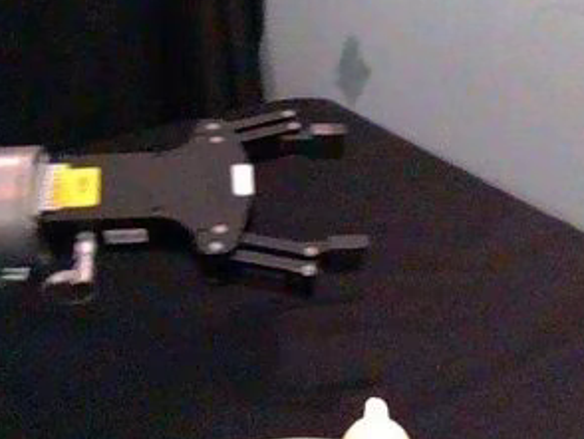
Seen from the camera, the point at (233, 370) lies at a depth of 45.9 cm.
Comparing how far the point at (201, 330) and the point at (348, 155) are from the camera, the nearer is the point at (201, 330).
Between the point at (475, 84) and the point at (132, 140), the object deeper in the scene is the point at (132, 140).
